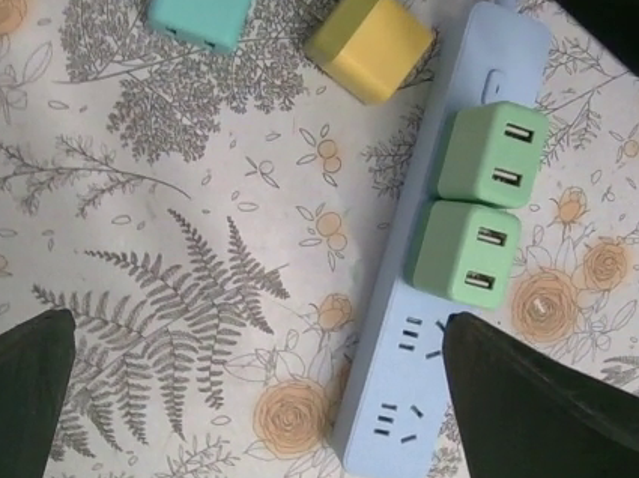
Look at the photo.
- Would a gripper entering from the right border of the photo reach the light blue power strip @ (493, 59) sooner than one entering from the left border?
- yes
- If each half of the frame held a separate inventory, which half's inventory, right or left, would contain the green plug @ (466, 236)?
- right
